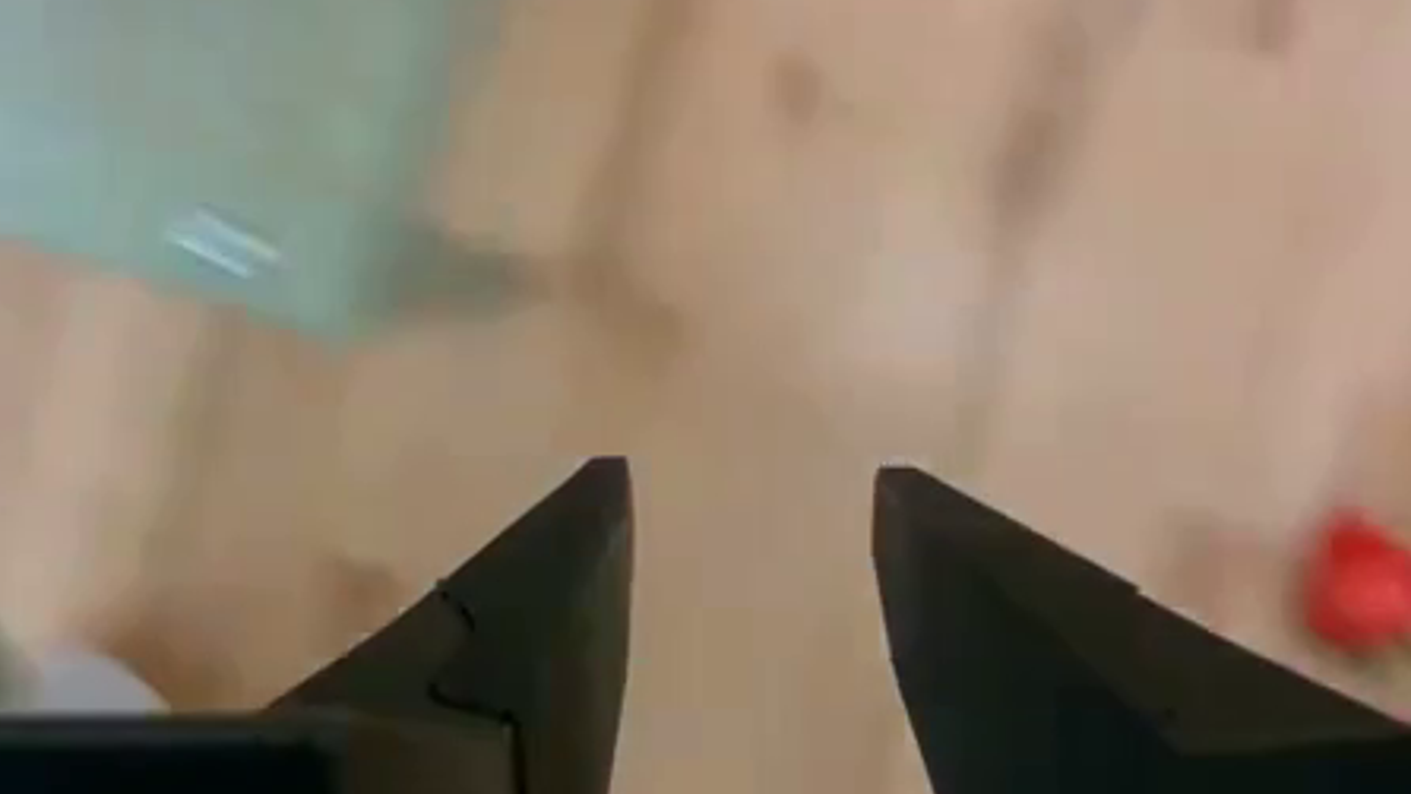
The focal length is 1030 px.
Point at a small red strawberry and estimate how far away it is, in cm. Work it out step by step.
Position in the image: (1380, 605)
Edges: (1341, 649), (1405, 547)
Apparent span = √((1405 - 1341)² + (649 - 547)²) = 120 px
True span ≈ 3.2 cm
Depth = focal length · true span / apparent span = 1030 · 3.2 / 120 = 27.5 cm
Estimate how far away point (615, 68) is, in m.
0.29
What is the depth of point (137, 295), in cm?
29.5
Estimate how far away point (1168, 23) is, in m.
0.28
